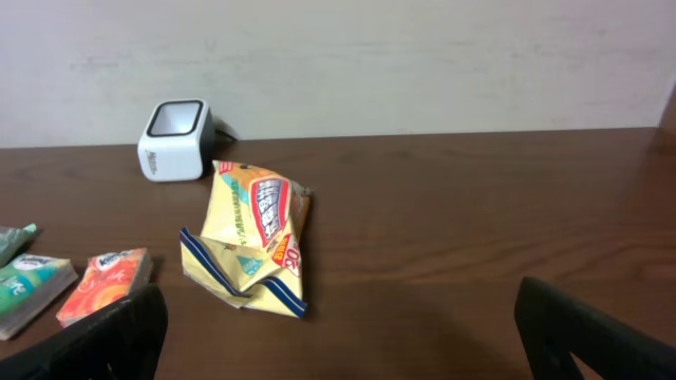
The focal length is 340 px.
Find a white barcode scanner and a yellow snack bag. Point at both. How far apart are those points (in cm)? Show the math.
White barcode scanner: at (176, 137), depth ≈ 47.6 cm
Yellow snack bag: at (240, 259), depth ≈ 28.5 cm
Gap in the image plane ≈ 19.2 cm
Depth gap = 47.6 - 28.5 = 19.1 cm
Distance = sqrt(gap in the image plane^2 + depth gap^2) = sqrt(19.2^2 + 19.1^2) = 27.1 cm
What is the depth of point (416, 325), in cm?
27.6
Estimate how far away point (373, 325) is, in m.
0.278
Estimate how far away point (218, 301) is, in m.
0.307
